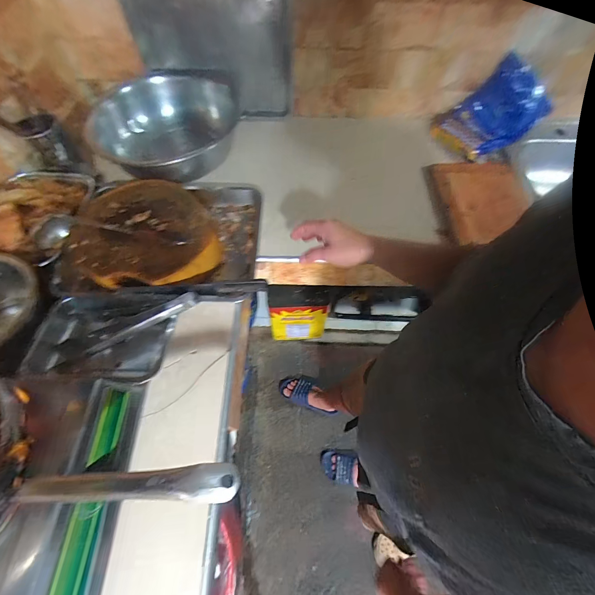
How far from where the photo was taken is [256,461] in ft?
4.040

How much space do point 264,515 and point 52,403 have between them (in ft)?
3.181

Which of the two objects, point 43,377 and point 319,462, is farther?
point 319,462

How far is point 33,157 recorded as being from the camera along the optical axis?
0.728 m

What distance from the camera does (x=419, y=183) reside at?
1081 mm

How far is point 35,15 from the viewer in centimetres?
74.6

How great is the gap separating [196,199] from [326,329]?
0.855m

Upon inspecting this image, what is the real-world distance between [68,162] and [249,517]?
52.74 inches

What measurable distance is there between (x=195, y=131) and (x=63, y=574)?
100.6cm

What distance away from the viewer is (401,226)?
1.200 m

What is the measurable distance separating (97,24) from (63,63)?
0.140 meters

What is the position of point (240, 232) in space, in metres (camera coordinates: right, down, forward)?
(-0.146, -0.167, 0.756)

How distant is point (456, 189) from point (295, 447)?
1.158 metres

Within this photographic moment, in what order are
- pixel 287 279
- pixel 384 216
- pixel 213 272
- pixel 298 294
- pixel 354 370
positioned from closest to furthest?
1. pixel 213 272
2. pixel 287 279
3. pixel 298 294
4. pixel 384 216
5. pixel 354 370

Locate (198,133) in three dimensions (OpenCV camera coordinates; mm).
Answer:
(-299, -495, 889)

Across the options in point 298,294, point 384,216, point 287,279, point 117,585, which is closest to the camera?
point 117,585

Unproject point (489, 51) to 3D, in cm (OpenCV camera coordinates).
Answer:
(48.5, -62.4, 74.7)

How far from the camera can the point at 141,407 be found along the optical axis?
546mm

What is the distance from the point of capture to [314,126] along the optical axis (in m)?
0.997

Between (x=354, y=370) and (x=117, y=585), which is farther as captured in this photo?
(x=354, y=370)

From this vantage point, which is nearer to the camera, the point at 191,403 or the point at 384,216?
the point at 191,403

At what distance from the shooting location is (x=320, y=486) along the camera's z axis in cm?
124.1

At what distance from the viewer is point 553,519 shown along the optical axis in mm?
155
